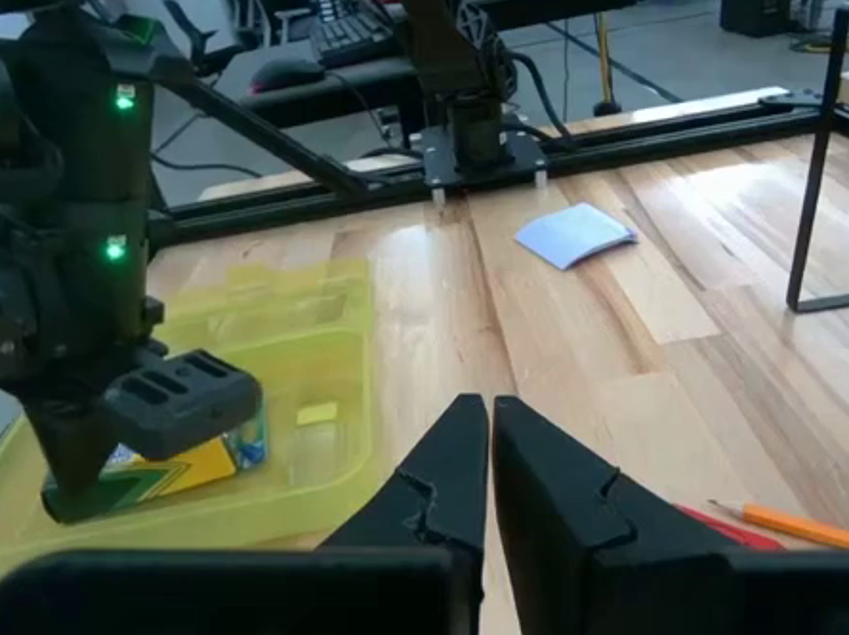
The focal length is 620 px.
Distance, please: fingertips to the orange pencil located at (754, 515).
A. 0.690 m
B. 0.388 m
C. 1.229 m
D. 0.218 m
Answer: D. 0.218 m
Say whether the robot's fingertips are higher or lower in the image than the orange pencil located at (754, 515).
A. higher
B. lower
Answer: A. higher
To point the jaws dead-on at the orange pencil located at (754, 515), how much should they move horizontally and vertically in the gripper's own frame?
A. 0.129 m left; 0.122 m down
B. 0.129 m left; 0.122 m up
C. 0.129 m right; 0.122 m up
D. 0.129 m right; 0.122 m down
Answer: D. 0.129 m right; 0.122 m down
